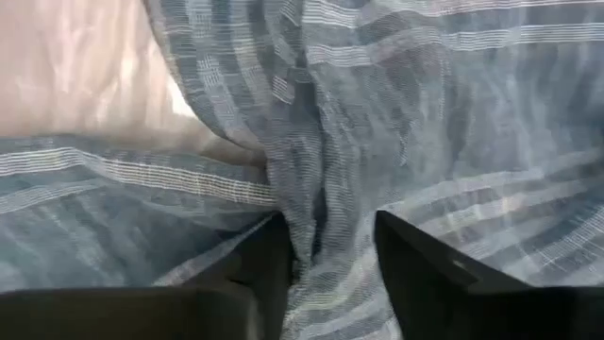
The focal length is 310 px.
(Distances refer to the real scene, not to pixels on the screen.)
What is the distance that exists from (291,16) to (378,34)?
1.45 inches

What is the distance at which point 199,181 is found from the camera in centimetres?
11.8

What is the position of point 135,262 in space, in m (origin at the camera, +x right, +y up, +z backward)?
(-0.073, -0.038, -0.131)

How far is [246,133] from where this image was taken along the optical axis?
0.455ft

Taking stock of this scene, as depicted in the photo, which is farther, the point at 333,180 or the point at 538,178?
the point at 538,178

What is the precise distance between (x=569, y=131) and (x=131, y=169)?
21.2 cm

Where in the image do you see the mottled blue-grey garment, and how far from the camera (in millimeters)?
[396,113], 127 millimeters

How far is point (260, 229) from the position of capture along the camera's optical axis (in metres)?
0.09

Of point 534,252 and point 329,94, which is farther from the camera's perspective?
point 534,252

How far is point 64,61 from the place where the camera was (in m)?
0.14

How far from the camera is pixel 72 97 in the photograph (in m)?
0.14

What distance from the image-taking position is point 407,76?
4.99 inches

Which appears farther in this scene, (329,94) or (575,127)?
(575,127)

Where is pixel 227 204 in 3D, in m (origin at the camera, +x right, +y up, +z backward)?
(-0.030, -0.012, -0.120)

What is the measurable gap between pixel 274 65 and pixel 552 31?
133 mm

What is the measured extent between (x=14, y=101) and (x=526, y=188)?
0.25m

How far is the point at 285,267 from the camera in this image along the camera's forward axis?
3.47 inches

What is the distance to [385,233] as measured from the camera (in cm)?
9.3
